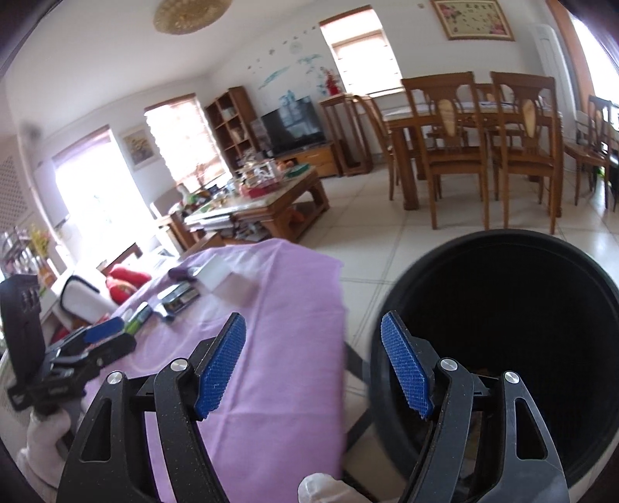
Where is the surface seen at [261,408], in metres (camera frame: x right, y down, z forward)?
(-0.039, 0.117, 0.159)

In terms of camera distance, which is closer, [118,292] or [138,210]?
[118,292]

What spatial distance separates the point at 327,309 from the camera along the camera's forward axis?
0.231 meters

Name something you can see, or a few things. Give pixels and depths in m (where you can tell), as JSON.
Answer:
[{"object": "tiled floor", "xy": [426, 240], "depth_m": 1.413}, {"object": "cluttered wooden coffee table", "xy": [263, 201], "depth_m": 1.707}, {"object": "bin", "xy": [503, 333]}]

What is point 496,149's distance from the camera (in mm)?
1129

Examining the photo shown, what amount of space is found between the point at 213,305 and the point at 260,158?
3.920 metres

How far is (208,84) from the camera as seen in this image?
3498 millimetres

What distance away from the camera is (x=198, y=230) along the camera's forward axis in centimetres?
251.3

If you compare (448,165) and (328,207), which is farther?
(328,207)

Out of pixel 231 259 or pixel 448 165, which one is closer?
pixel 231 259

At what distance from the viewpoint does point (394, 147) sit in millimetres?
1554

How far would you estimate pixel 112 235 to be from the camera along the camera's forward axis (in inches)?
99.91

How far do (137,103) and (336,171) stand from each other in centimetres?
348.7

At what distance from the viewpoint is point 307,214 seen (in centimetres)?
214.6

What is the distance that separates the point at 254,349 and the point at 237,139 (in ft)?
14.326

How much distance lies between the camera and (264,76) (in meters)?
3.057

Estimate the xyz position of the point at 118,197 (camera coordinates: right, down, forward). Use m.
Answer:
(-2.792, -0.896, 2.574)

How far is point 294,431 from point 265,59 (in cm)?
436.5
